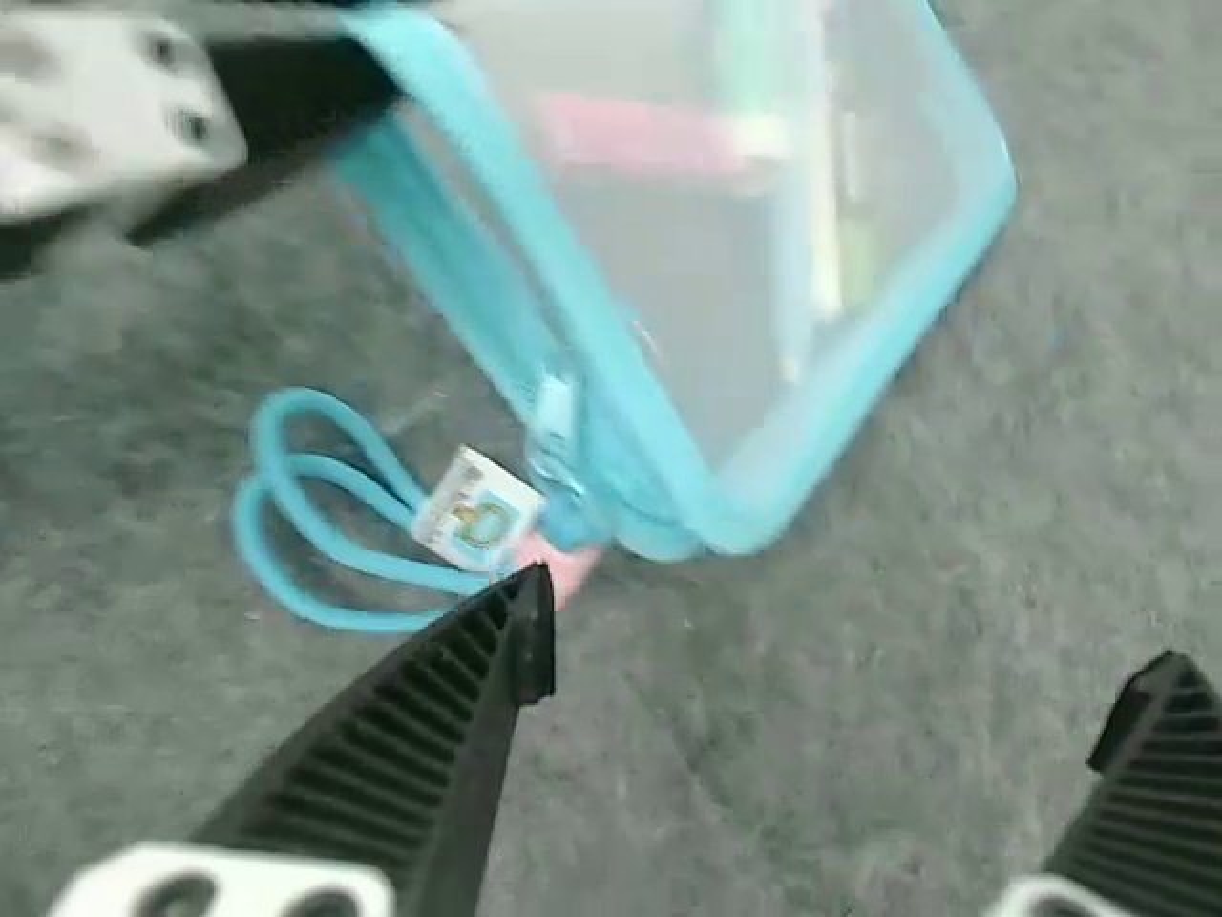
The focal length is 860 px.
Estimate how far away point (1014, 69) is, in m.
0.309
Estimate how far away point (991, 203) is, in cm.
29.5
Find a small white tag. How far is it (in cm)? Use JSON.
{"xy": [474, 512], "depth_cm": 23.9}
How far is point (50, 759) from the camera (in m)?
0.209
